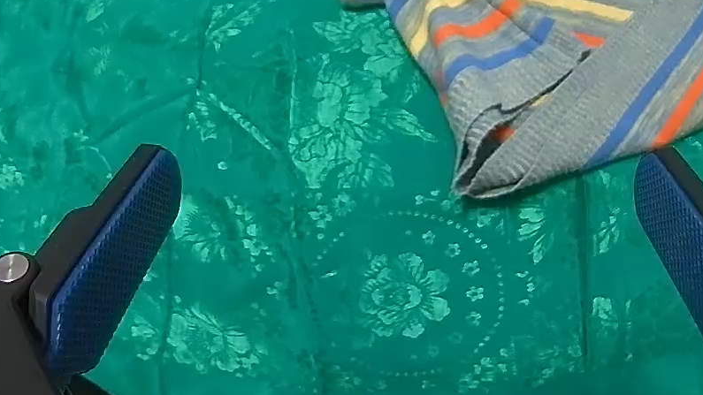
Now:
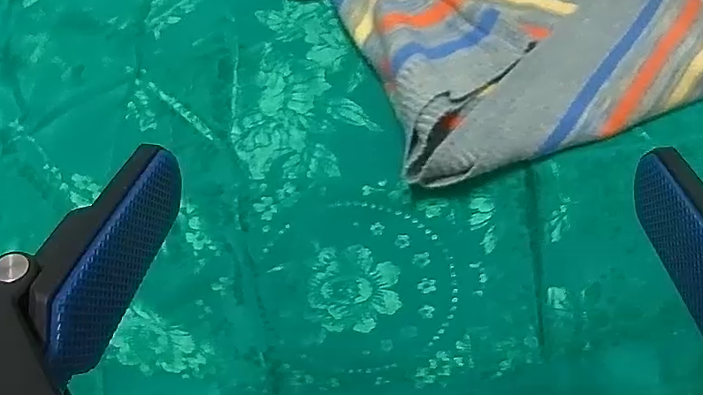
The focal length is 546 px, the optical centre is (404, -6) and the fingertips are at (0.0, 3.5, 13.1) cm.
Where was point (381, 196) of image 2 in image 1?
[433, 206]
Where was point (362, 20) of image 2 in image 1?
[417, 32]
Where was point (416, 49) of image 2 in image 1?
[470, 60]
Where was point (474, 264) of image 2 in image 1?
[521, 274]
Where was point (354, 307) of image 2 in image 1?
[403, 312]
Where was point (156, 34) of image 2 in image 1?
[216, 47]
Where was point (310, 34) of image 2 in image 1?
[367, 45]
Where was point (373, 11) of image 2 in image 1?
[428, 23]
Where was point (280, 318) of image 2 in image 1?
[332, 322]
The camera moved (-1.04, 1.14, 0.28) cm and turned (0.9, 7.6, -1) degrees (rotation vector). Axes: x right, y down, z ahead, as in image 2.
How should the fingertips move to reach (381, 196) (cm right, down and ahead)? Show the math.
Match in image 1: (433, 206)
Lens distortion: too large to triangulate
Depth: about 26.2 cm
Right of the camera: about -1.1 cm
Down from the camera: about 10.2 cm
Offset = (right, down, depth) - fingertips = (-1.1, 10.2, 26.2) - (0.0, 3.5, 13.1) = (-1.1, 6.7, 13.1) cm
If I closed now, would that point be between the fingertips? no
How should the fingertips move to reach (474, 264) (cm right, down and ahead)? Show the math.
Match in image 1: (521, 274)
Lens distortion: too large to triangulate
Depth: about 24.2 cm
Right of the camera: about 3.4 cm
Down from the camera: about 13.2 cm
Offset = (right, down, depth) - fingertips = (3.4, 13.2, 24.2) - (0.0, 3.5, 13.1) = (3.4, 9.7, 11.1) cm
If I closed now, would that point be between the fingertips? no
